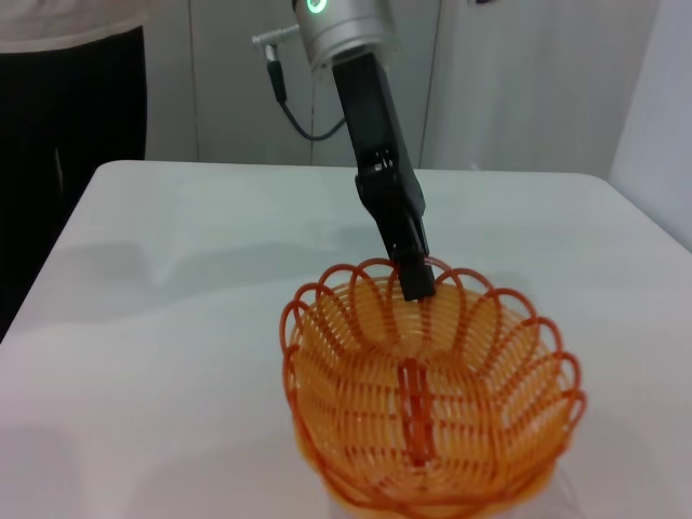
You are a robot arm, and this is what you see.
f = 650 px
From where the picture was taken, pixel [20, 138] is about 108.5 centimeters away.
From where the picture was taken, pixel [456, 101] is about 162.3 centimeters away.
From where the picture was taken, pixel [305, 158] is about 188.1 centimeters away.
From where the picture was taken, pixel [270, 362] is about 45.6 centimeters away.
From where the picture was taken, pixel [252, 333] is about 48.3 centimeters away.
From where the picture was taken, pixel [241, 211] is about 65.5 centimeters away.
